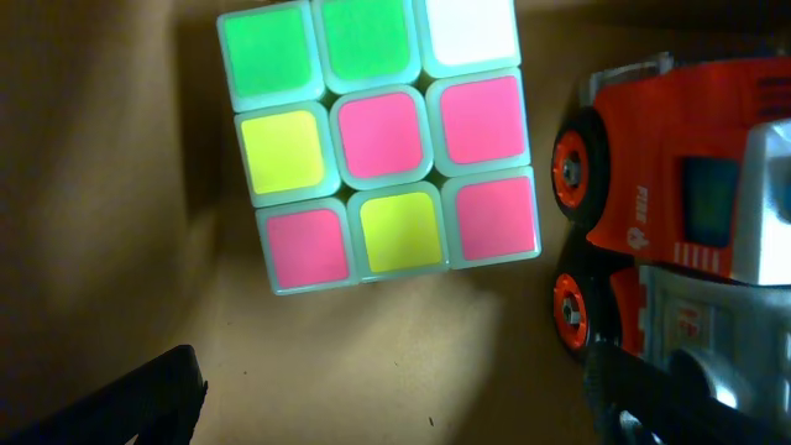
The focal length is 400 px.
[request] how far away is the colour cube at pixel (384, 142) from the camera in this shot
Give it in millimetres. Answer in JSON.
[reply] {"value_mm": 83}
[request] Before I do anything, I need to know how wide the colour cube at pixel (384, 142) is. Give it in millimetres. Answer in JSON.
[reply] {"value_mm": 20}
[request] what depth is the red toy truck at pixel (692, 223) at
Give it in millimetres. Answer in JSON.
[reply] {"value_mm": 93}
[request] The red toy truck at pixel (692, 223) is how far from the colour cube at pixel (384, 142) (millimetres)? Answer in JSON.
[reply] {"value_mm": 74}
